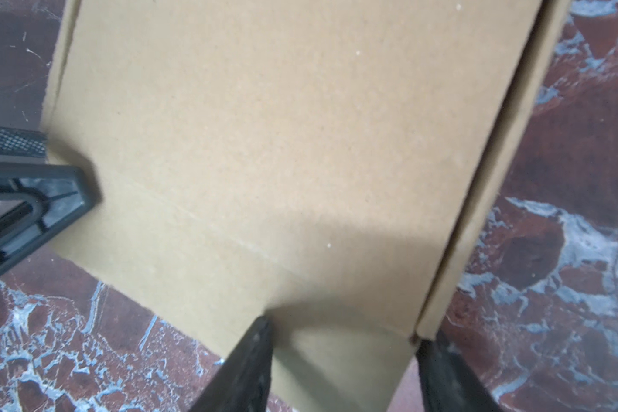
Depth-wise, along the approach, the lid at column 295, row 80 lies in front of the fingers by twenty-six millimetres.
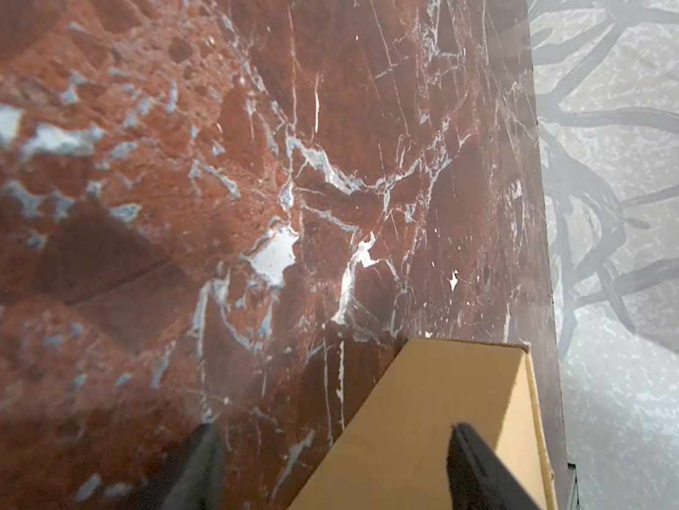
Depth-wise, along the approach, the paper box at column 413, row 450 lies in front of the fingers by nineteen millimetres.
